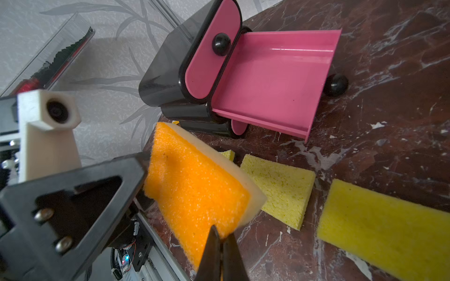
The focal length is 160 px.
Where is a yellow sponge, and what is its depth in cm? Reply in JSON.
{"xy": [396, 232], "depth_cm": 15.0}
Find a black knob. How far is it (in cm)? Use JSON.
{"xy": [222, 41], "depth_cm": 24.3}
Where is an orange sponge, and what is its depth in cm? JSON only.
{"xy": [200, 188], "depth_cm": 9.8}
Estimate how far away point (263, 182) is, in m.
0.26
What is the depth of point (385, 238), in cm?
15.2
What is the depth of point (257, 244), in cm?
24.0
